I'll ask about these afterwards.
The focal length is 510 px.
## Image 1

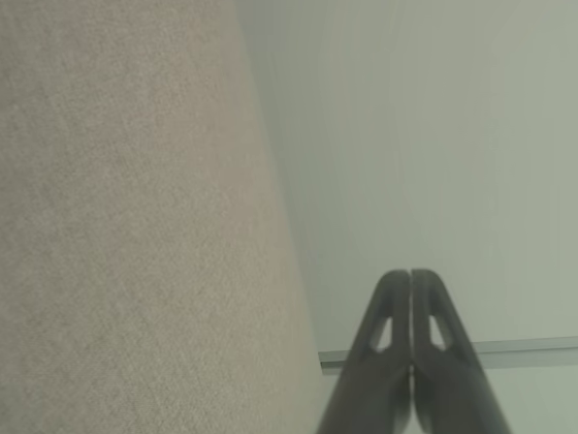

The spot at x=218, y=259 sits 321 mm from the camera.
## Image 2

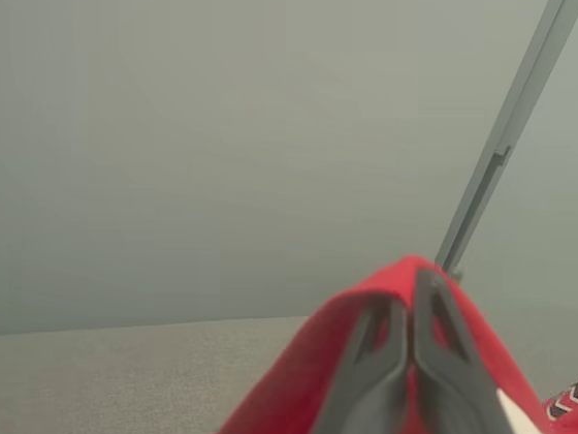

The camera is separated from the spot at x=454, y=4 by 656 mm.
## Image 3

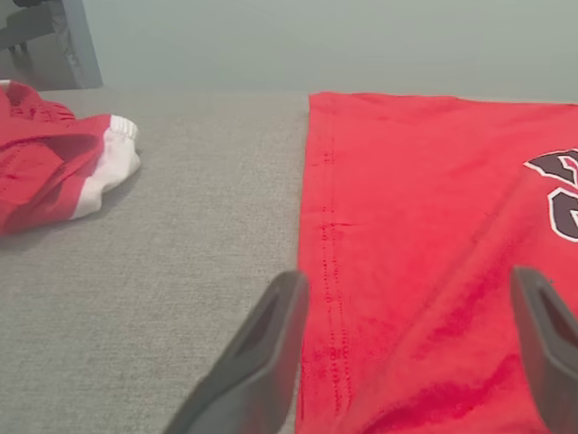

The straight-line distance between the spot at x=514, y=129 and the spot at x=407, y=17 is 388 mm.
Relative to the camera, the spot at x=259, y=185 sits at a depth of 313 mm.
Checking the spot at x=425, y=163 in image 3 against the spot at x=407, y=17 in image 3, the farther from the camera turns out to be the spot at x=407, y=17 in image 3.
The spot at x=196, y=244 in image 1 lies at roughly 298 mm from the camera.
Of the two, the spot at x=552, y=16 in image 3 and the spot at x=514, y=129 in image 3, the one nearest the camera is the spot at x=514, y=129 in image 3.
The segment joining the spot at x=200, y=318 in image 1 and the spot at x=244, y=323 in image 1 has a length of 56 mm.
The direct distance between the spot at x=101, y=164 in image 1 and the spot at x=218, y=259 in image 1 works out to 109 mm.
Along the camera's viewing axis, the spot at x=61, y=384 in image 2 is 404 mm out.
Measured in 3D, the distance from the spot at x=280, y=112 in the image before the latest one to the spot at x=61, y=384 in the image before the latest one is 395 mm.
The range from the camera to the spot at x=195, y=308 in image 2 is 819 mm.
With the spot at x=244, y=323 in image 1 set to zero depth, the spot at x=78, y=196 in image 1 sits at -132 mm.
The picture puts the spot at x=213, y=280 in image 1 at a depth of 311 mm.
